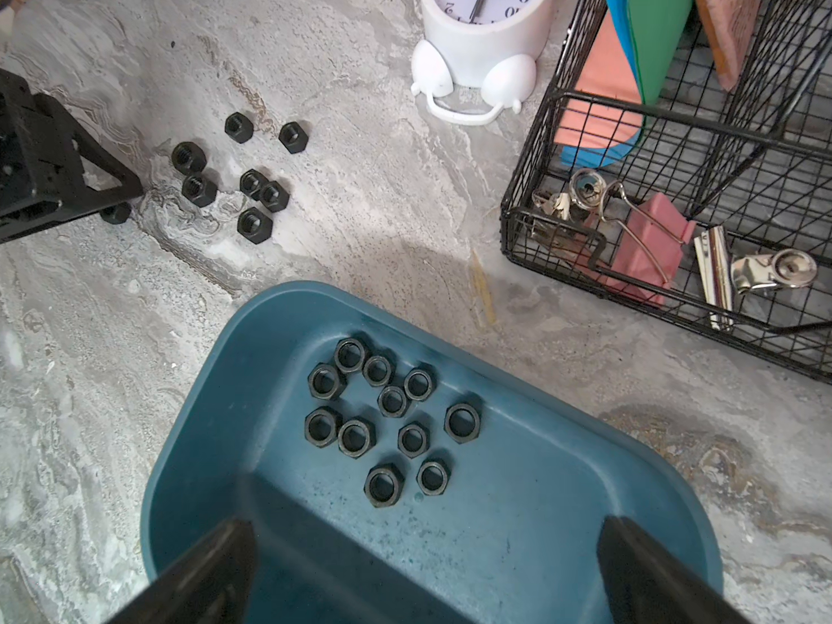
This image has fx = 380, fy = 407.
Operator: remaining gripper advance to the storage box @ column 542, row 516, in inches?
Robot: roughly 3.3in
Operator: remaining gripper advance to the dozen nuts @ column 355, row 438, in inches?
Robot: roughly 4.6in
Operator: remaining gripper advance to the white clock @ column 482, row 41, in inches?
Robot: roughly 8.6in
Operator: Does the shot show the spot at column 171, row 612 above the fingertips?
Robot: no
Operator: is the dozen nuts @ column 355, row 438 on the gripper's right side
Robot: no
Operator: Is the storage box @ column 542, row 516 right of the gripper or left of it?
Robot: right
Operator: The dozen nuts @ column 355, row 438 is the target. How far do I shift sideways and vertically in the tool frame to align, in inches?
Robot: 1.9in left and 3.0in down
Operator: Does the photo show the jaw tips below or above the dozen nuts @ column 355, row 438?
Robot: below
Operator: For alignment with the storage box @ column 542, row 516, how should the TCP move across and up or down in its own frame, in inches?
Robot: 2.4in right and 3.9in down
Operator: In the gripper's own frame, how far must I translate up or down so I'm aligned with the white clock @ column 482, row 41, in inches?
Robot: 5.0in up
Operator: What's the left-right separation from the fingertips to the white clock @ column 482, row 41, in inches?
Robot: 1.2in right
